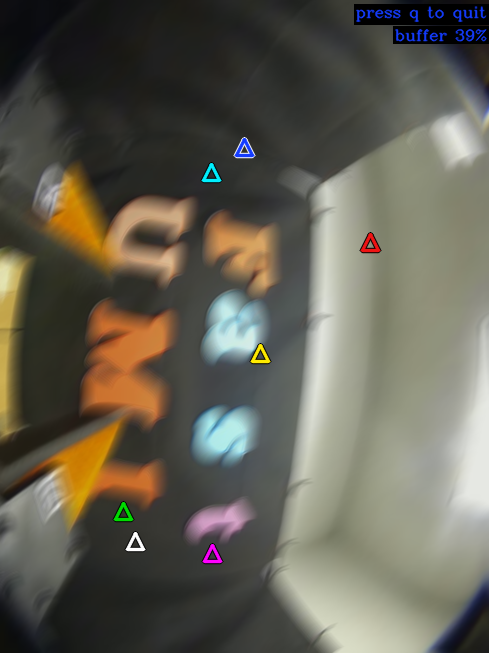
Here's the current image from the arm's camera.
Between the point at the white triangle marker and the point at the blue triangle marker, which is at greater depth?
point at the blue triangle marker
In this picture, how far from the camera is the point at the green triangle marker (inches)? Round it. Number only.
23
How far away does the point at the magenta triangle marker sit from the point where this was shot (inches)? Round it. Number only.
25
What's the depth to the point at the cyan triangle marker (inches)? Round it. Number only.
33
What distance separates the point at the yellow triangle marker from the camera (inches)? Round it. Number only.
35
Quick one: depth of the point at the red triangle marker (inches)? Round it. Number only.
87
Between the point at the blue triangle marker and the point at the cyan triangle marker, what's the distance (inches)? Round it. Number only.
7
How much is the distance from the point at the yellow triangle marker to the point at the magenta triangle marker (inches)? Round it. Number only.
30
